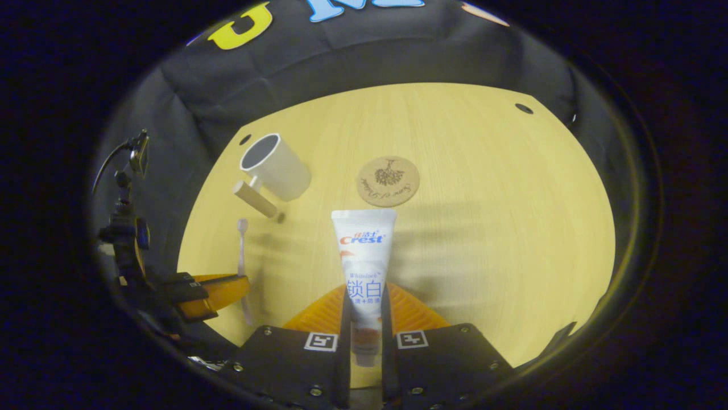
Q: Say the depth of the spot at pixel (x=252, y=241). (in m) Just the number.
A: 0.277
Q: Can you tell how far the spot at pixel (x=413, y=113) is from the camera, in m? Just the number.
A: 0.328
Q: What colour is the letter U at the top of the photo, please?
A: The letter U is yellow.
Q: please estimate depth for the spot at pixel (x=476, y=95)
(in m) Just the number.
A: 0.319
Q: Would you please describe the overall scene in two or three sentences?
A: A fisheye view looks over a light wood-toned table with a white mug, a toothbrush and a round coaster with dark printing on it. In the foreground, a gripper with orange parts and black-and-white markers is at a tube of Crest toothpaste. Dark material surrounds the table, with colourful letters visible at the top.
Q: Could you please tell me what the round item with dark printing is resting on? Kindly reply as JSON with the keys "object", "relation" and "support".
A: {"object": "round item with dark printing", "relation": "on", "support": "table"}
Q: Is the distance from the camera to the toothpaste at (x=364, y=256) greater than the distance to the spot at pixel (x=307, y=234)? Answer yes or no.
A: no
